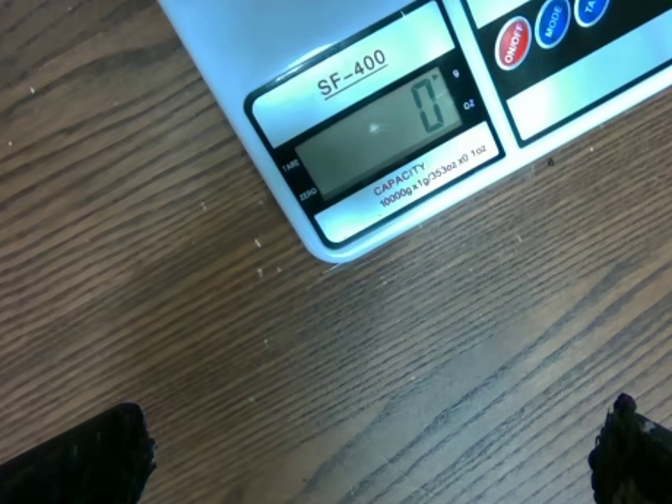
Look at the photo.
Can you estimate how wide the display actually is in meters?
0.019

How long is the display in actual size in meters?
0.051

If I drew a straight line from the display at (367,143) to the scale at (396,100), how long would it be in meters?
0.016

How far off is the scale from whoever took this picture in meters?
0.148

